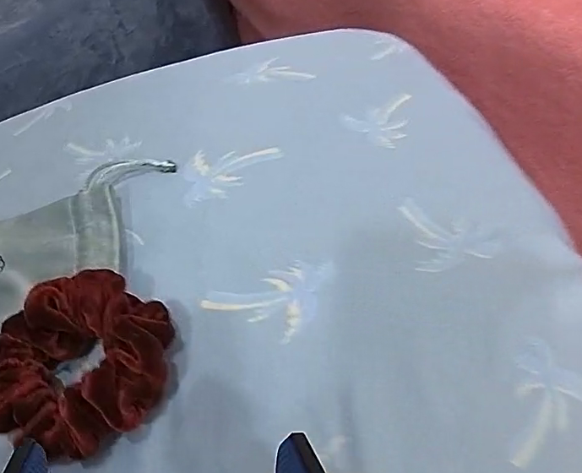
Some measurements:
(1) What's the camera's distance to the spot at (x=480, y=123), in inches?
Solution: About 11.5in
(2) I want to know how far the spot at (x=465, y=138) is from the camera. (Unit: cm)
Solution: About 27.9cm
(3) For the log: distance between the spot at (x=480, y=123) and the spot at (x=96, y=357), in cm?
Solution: About 24.4cm
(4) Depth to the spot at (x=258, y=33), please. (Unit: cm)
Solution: About 59.5cm
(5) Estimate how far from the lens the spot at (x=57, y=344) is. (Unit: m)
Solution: About 0.192m
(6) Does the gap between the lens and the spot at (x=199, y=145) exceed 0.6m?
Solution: No
